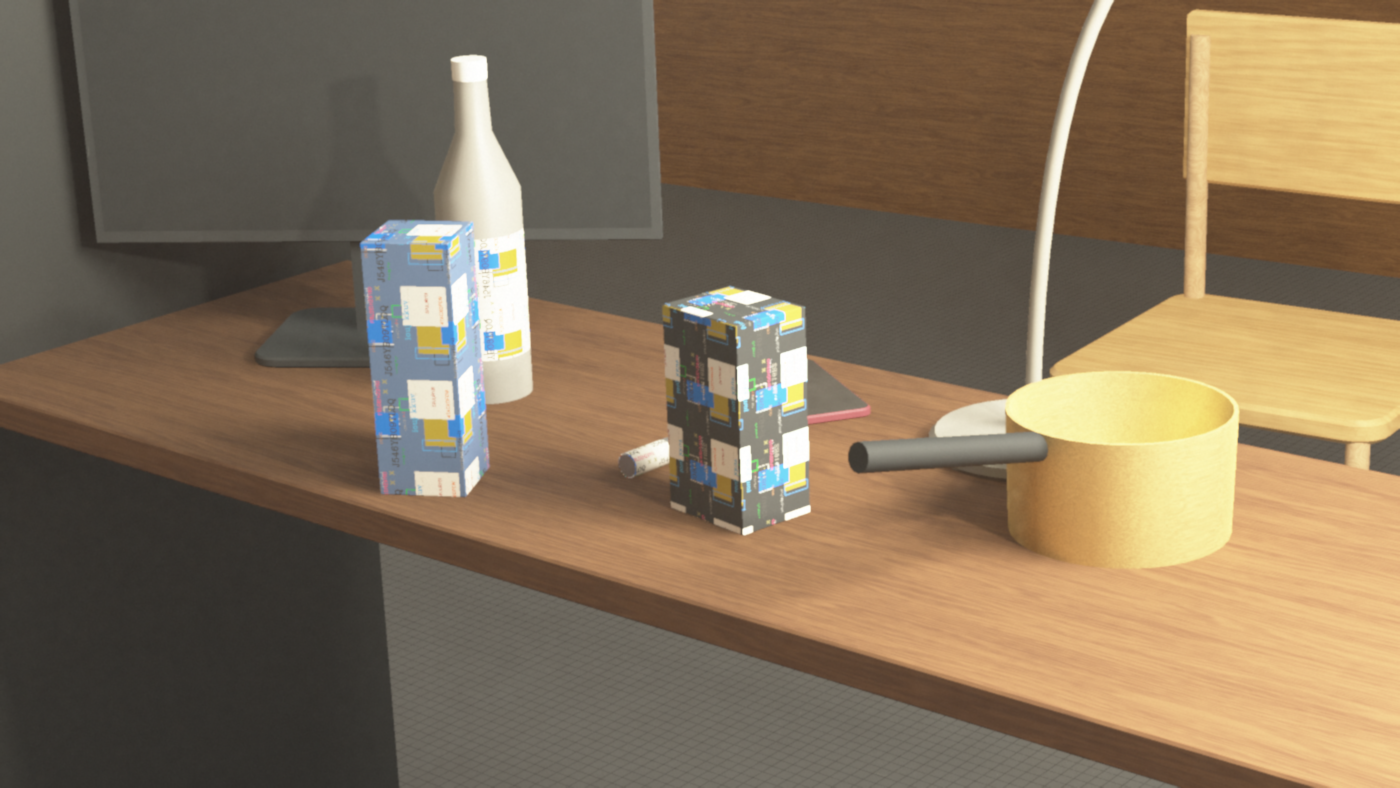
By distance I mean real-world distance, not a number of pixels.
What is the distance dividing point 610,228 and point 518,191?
17.7 cm

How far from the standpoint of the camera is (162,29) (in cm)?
230.4

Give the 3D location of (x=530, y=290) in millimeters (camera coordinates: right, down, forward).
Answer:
(-359, -219, 5243)

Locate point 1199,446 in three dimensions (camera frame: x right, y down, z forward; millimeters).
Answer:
(355, 37, 1757)

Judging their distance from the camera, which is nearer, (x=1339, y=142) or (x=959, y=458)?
(x=959, y=458)

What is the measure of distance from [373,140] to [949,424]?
2.097 ft

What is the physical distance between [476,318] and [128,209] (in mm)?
544

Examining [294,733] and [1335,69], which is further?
[1335,69]

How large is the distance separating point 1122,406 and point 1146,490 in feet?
0.537

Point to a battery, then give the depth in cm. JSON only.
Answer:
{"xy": [644, 458], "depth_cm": 199.0}

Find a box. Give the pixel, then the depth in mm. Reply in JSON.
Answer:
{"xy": [425, 357], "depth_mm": 1933}

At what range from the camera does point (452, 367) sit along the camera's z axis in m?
1.931

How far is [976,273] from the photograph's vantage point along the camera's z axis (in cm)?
524.2

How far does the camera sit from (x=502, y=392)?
2187 mm

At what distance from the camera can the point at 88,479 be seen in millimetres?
2460

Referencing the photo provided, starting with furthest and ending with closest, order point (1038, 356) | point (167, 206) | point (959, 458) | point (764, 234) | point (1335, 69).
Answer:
point (764, 234) → point (1335, 69) → point (167, 206) → point (1038, 356) → point (959, 458)

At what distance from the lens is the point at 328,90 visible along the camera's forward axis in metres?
2.305

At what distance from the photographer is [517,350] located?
2.185 meters

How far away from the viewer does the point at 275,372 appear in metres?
2.300
